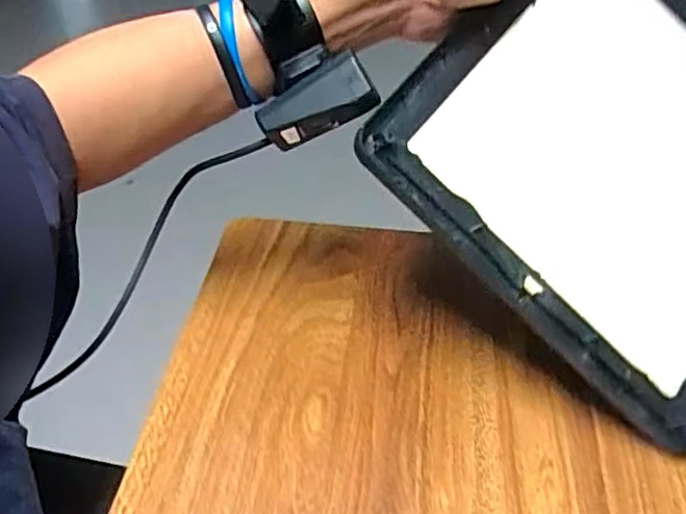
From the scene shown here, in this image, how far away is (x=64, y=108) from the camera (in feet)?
1.345

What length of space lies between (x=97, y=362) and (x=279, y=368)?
0.158 m

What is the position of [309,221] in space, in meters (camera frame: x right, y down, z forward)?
(-0.030, -0.031, 0.599)

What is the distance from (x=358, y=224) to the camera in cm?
60.5

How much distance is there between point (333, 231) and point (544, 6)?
0.241 meters

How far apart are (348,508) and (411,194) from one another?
18.7 centimetres

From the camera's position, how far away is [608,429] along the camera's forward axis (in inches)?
17.41

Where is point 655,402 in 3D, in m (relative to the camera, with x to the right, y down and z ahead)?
(0.187, 0.087, 0.434)

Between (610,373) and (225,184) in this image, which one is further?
(225,184)

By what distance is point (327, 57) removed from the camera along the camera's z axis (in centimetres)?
41.0

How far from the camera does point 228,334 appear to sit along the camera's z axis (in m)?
0.510

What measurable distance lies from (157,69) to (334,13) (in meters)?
0.109

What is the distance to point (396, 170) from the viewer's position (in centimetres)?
40.8

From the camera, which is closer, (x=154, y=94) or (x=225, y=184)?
(x=154, y=94)

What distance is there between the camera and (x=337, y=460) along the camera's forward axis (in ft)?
1.414

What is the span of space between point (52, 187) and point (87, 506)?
0.258 m

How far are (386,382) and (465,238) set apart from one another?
12.1cm

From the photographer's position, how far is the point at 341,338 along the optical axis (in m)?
0.509

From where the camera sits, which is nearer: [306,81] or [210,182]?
[306,81]

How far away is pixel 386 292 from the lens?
544 millimetres

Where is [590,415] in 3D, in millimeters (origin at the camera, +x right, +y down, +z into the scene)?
(156, 101, 454)
